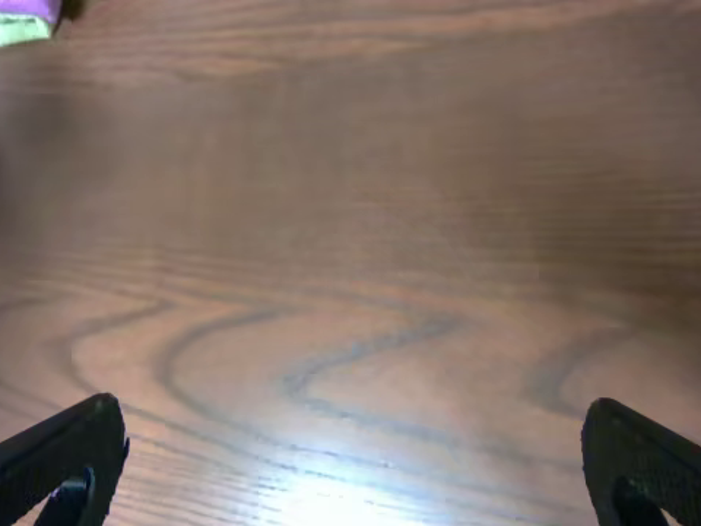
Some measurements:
camera to pixel <577, 481> distance pls
1: 35 centimetres
2: 22 centimetres
Answer:
2
Could you estimate how far pixel <565, 219> is from the camera?
1: 25 centimetres
2: 49 centimetres
Answer:
1
Estimate the distance between the camera and pixel <243, 54>.
1: 16 centimetres
2: 36 centimetres
3: 55 centimetres
4: 24 centimetres
Answer:
2
Pixel <485, 491> is how far from the camera?
1: 14 centimetres
2: 23 centimetres
Answer:
2
depth of pixel <282, 345>
1: 29 centimetres
2: 9 centimetres
3: 16 centimetres
4: 51 centimetres
Answer:
1
What's the camera depth reading for pixel <523, 100>?
1: 28 centimetres
2: 60 centimetres
Answer:
1
How far from the camera would you say pixel <303, 501> is?
1: 12 centimetres
2: 26 centimetres
3: 6 centimetres
Answer:
2
